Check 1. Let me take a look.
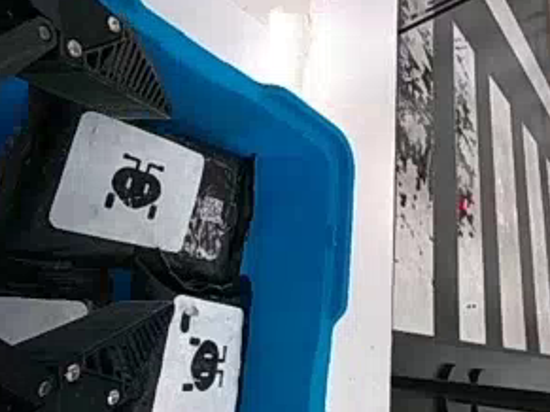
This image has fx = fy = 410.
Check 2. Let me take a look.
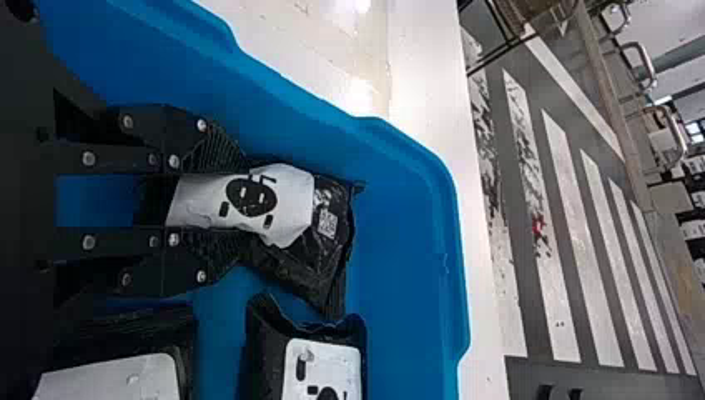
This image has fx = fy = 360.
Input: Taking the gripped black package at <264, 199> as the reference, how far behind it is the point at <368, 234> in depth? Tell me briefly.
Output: Close to 0.07 m.
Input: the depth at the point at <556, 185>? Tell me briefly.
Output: 2.64 m from the camera.
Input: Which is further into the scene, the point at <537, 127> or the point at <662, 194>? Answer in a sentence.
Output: The point at <662, 194> is the farther one.
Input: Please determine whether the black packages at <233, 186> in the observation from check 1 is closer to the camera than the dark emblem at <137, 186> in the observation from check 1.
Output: no
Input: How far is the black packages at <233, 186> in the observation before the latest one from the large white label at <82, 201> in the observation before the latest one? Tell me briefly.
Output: About 0.09 m.
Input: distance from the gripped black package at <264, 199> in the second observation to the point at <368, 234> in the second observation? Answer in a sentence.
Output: It's about 0.09 m.
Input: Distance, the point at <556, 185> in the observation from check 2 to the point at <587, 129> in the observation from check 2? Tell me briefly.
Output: Somewhere around 1.54 m.
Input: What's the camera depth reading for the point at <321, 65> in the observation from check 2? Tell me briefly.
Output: 0.28 m from the camera.
